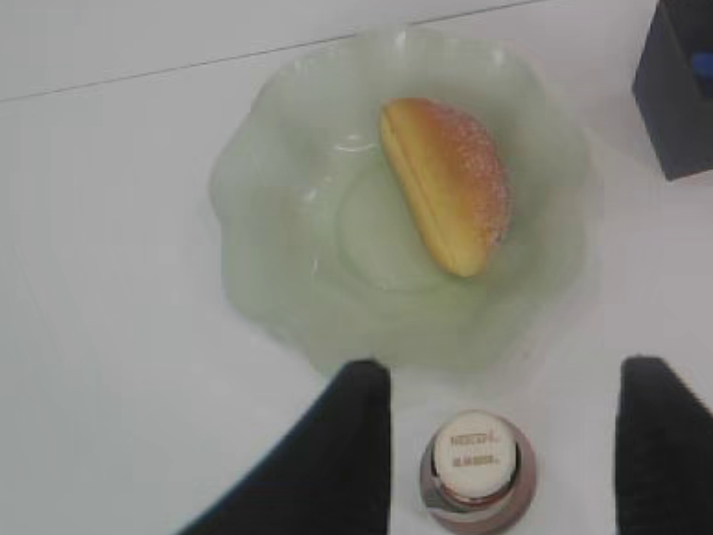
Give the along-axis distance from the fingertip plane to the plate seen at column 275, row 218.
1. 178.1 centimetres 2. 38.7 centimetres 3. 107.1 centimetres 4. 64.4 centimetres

2

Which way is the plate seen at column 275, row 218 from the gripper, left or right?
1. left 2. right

1

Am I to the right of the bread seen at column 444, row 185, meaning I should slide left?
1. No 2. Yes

2

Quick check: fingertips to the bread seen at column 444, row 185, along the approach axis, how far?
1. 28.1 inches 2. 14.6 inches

2

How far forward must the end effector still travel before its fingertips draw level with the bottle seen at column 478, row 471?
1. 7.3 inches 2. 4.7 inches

1

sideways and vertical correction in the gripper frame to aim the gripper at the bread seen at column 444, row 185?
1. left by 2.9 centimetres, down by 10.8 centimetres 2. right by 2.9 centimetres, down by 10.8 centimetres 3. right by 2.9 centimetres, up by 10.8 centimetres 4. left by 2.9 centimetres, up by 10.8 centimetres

1

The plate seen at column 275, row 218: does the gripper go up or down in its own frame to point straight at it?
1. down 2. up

1

